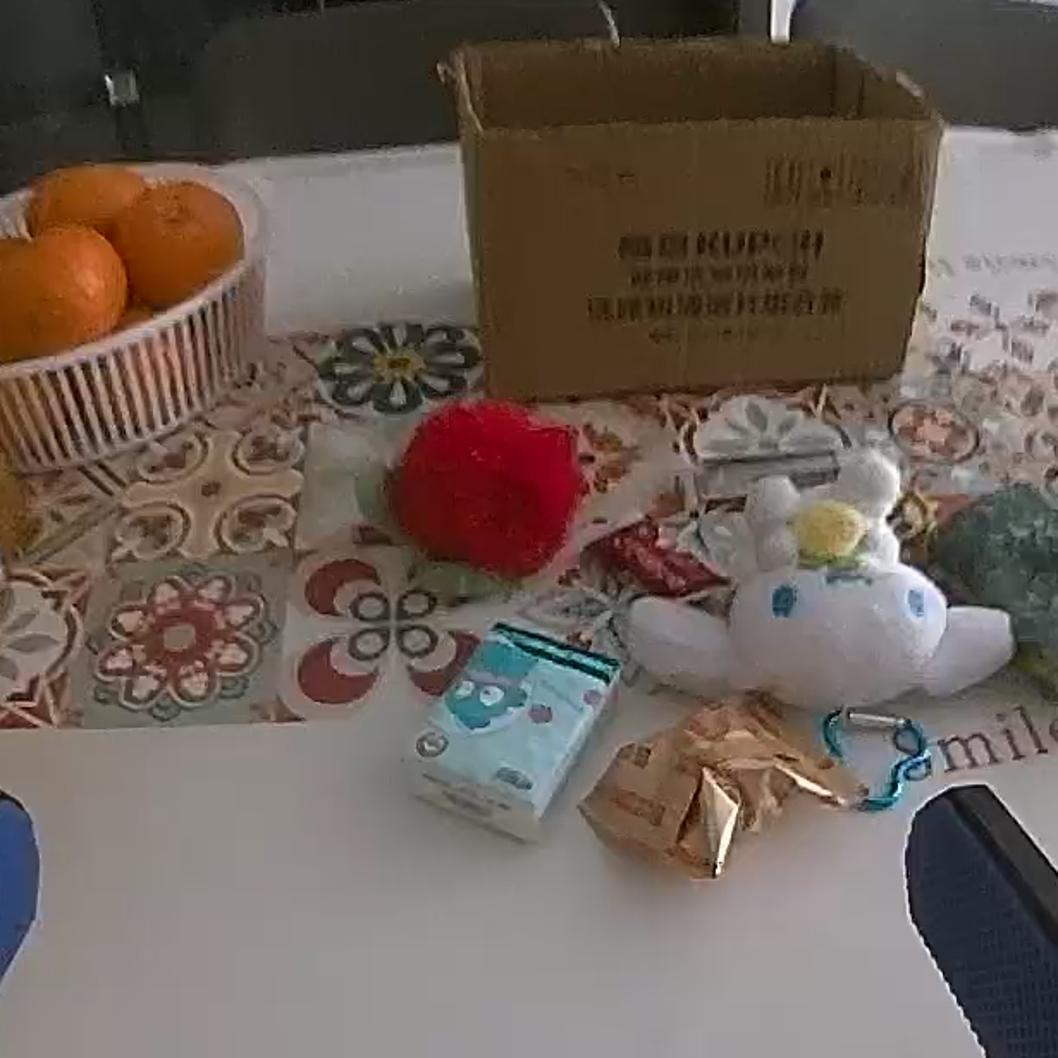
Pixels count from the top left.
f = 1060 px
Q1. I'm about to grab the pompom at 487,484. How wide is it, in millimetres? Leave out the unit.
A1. 74

